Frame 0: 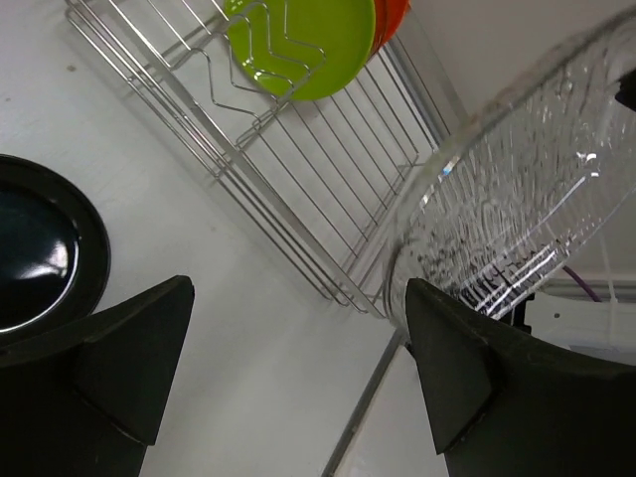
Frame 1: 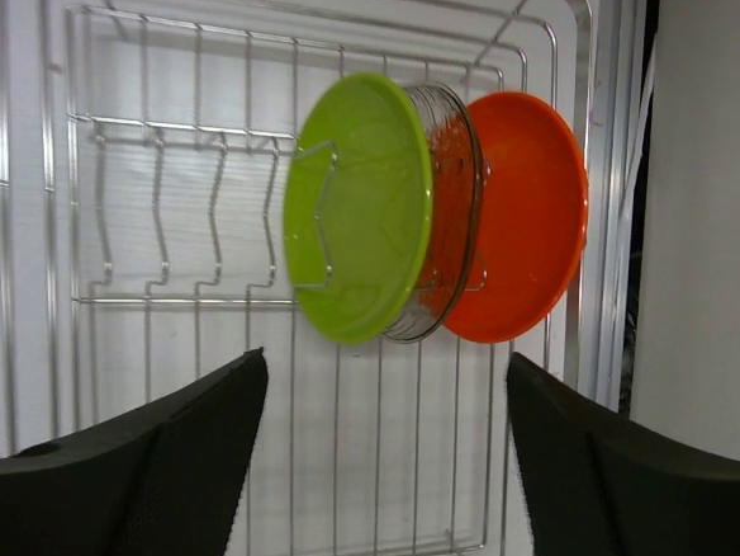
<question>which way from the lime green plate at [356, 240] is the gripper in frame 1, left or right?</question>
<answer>right</answer>
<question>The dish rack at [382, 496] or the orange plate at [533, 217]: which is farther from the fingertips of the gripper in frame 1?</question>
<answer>the dish rack</answer>
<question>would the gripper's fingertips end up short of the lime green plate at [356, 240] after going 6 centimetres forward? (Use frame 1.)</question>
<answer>yes</answer>
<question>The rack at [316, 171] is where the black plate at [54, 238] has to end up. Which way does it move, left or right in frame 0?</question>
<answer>right</answer>
